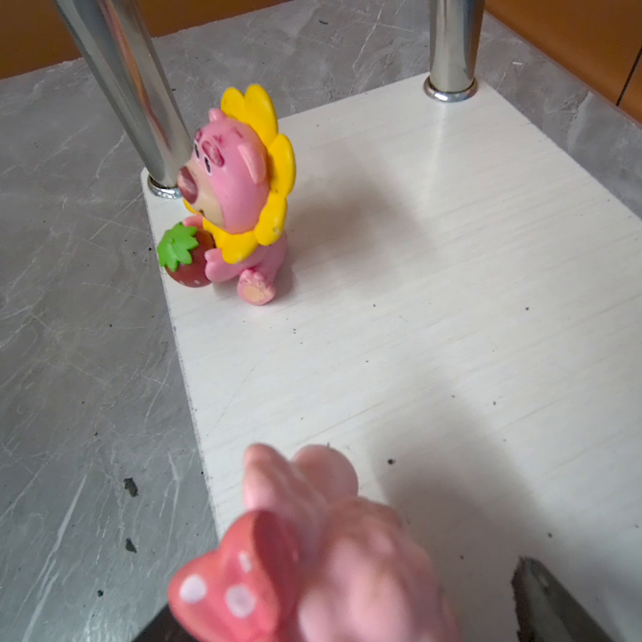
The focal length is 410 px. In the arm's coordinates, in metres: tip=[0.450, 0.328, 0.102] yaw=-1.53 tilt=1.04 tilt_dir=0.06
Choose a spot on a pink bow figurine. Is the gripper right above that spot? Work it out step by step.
Pink bow figurine: at (356, 582)
Going straight down, the gripper lands at: (366, 580)
Error right in the picture ≈ 0.000 m
Error up in the picture ≈ -0.003 m
Picture right, in the arm's axes = (cos(yaw), sin(yaw)) = (cos(-1.53), sin(-1.53)) = (0.041, -0.999)
Picture up, in the arm's axes = (-sin(yaw), cos(yaw)) = (0.999, 0.041)
Move = error right × picture right + error up × picture up = 0.000 × (0.041, -0.999) + (-0.003) × (0.999, 0.041) = (-0.003, 0.000) m
Target = tip + move = (0.450, 0.328) + (-0.003, 0.000) = (0.447, 0.328) m
Distance to move = √((-0.003)² + 0.000²) = 0.003 m
Lined up (within 0.02 m)? 0.003 < 0.02, so yes
